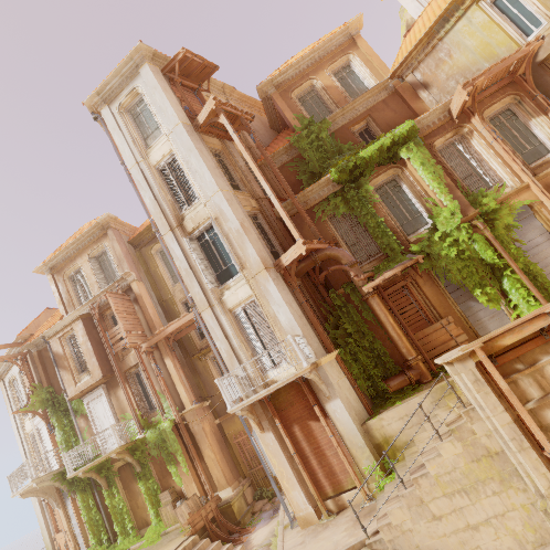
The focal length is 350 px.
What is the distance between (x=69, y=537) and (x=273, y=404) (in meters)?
17.1

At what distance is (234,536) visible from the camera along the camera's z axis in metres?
14.3

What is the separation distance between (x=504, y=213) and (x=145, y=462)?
19.8 meters

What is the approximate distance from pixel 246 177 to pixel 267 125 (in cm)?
813

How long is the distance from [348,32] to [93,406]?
81.5ft

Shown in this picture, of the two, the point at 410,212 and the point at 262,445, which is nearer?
the point at 262,445

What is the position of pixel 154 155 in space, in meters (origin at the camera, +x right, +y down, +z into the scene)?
(-5.57, -5.45, 16.12)

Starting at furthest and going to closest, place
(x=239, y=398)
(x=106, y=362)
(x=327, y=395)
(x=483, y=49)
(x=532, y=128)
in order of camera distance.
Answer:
(x=106, y=362) → (x=483, y=49) → (x=532, y=128) → (x=239, y=398) → (x=327, y=395)

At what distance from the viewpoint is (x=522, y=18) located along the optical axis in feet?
51.6

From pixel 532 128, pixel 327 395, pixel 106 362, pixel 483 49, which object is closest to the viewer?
pixel 327 395

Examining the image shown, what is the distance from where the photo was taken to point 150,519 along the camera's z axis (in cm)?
1677

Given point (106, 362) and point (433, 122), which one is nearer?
point (433, 122)

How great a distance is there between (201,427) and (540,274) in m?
15.6

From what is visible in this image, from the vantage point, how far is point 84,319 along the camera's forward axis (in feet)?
65.2

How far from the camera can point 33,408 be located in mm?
19020

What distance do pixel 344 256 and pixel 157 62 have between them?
1306 cm

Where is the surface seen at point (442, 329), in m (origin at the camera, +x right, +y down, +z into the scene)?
(6.29, 2.11, 13.85)

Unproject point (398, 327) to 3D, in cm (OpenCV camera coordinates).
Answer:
(452, 198, 1342)

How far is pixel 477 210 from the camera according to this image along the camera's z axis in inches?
564

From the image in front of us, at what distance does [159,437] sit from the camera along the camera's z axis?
17.2 m

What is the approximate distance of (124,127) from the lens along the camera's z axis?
54.9 feet

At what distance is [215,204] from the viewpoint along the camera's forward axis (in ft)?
47.2

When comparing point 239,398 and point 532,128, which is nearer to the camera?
point 239,398
